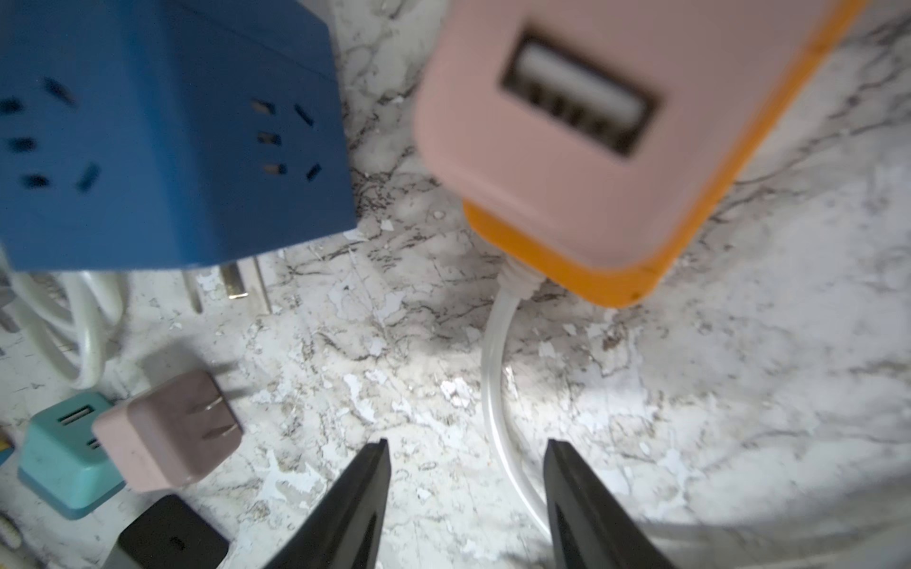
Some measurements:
* **the black plug located at (171, 536) position wrt fingertips:** left by 6.1 inches, then down by 4.1 inches, then forward by 1.3 inches
